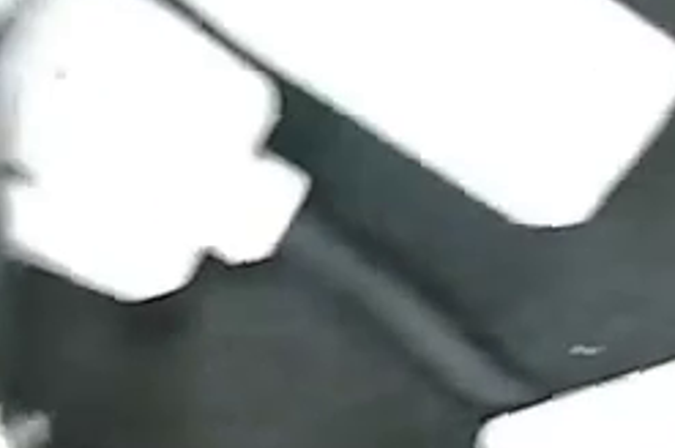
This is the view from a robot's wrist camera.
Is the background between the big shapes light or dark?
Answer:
The background between the big shapes is dark.
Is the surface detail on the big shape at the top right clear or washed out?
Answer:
Washed out
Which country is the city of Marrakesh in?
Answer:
Marrakesh is in Morocco.
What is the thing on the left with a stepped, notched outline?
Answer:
An unclear, bright white blocky shape
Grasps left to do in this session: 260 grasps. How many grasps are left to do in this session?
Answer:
There are 260 grasps left to do in this session.
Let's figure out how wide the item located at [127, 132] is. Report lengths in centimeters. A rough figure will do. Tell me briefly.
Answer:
About 3 cm.
